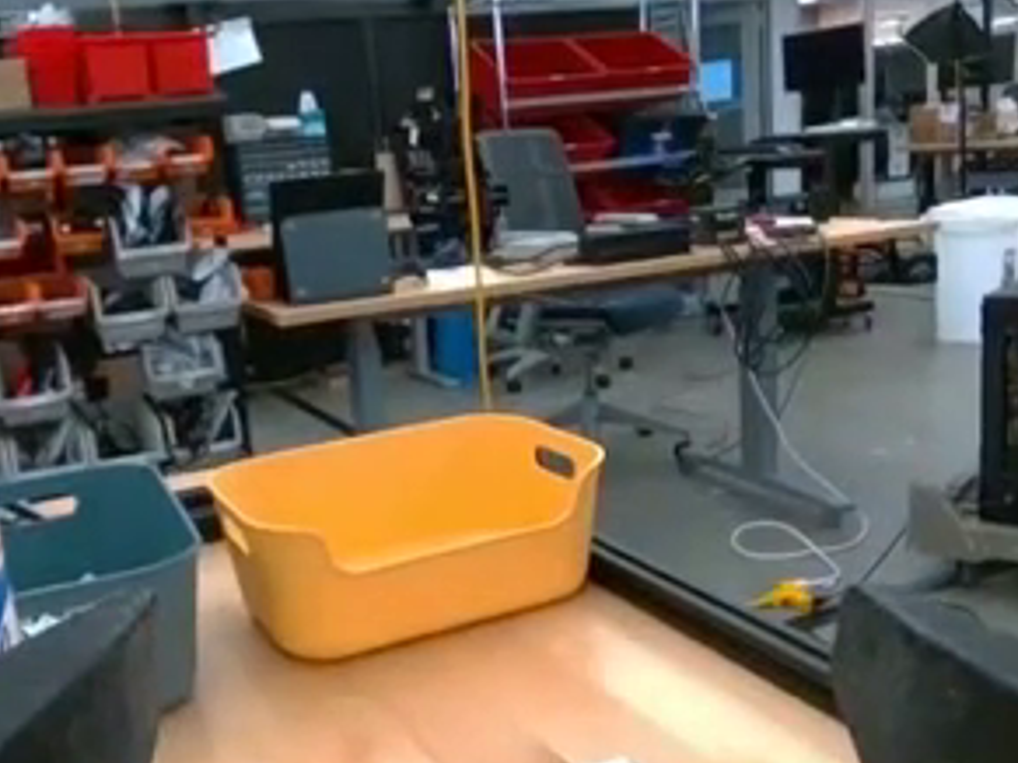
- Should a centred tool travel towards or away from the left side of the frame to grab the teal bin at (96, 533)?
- towards
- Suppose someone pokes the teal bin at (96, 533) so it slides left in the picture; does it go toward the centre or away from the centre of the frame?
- away from the centre
